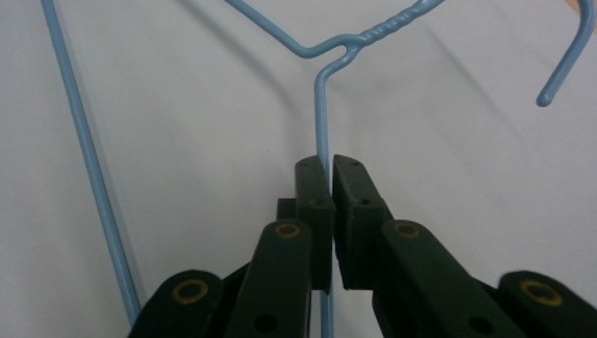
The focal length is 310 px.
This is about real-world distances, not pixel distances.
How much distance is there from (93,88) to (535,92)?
22.1cm

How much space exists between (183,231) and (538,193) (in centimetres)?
16.2

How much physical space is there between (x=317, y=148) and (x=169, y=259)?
3.05 inches

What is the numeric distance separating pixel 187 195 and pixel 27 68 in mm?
97

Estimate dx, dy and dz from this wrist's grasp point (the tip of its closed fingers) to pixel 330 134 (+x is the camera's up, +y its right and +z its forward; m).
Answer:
(0.025, 0.006, 0.031)

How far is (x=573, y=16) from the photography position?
0.178 m

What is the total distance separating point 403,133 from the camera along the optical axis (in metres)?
0.147

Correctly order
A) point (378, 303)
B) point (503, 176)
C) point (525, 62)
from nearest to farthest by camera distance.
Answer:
point (378, 303) < point (503, 176) < point (525, 62)

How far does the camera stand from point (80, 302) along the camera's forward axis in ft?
0.374

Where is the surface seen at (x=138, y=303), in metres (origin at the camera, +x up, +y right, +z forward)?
(-0.051, -0.061, 0.116)

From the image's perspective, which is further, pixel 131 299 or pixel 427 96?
pixel 427 96

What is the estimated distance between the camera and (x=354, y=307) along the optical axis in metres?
0.110

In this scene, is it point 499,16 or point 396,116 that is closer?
point 396,116

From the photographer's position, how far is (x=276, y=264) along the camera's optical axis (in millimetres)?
62

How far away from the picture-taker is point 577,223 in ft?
0.461

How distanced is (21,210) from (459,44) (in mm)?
220

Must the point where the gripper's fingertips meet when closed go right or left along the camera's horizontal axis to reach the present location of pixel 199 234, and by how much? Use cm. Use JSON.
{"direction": "left", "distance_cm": 4.9}

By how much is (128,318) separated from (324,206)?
9.2 cm

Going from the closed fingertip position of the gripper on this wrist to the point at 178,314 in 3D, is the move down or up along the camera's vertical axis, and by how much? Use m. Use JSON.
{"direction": "down", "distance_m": 0.017}

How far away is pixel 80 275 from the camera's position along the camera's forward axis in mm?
117

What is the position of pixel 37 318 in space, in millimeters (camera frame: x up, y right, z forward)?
(-55, -95, 111)

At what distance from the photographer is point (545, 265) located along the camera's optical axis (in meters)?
0.134

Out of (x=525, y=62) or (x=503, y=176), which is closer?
(x=503, y=176)

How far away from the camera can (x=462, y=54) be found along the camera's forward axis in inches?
6.43

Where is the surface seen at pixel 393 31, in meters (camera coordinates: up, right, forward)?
(0.074, 0.052, 0.163)

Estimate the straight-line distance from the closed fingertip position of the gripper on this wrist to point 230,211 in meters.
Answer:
0.042

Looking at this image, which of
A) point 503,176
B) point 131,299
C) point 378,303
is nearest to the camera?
point 378,303
